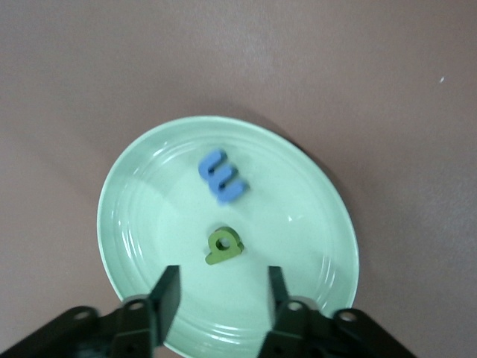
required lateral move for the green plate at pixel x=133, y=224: left
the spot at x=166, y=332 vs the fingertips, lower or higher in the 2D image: lower
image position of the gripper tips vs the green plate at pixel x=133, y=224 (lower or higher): lower
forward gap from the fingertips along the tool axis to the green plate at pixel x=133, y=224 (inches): 3.3
